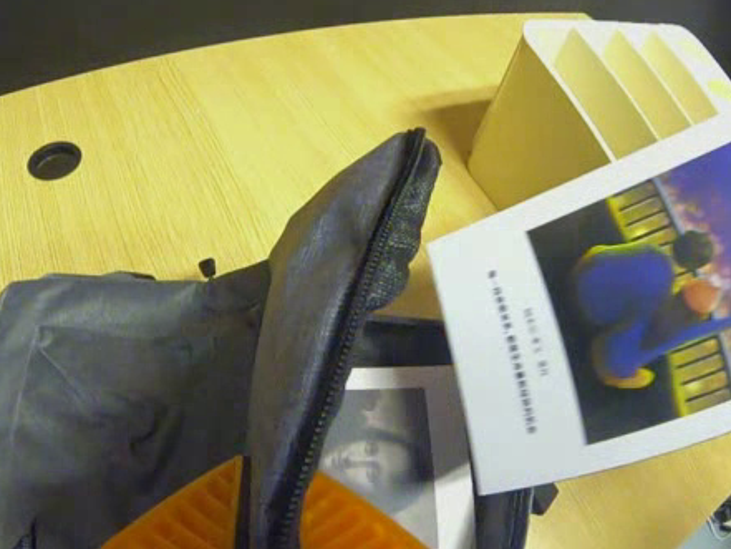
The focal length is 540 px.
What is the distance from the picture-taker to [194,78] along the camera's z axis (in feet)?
1.862

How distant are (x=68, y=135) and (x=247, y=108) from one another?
20.2 centimetres

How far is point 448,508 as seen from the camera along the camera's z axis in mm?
344

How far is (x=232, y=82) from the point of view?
57.6cm

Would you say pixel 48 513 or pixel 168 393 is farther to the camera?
pixel 168 393

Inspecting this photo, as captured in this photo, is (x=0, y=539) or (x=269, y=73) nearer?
(x=0, y=539)

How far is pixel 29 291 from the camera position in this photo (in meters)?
0.346

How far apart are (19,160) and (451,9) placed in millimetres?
685

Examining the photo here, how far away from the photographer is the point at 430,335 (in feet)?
1.363

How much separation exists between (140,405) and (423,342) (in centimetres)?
21.9

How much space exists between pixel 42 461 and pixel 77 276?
0.169 m

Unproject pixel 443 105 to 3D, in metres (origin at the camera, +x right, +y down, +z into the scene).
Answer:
(0.106, -0.239, 0.638)

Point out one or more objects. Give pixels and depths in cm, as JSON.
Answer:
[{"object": "bookshelf", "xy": [576, 103], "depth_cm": 40.7}, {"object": "table", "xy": [194, 128], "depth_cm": 52.3}, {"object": "schoolbag", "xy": [103, 402], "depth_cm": 32.7}]

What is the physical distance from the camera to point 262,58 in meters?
0.614

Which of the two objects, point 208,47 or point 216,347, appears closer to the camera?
point 216,347

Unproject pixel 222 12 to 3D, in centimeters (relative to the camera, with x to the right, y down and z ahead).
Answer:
(-15.7, -35.7, 54.7)

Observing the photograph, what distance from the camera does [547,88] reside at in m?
0.427

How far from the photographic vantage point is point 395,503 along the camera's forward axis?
0.338m
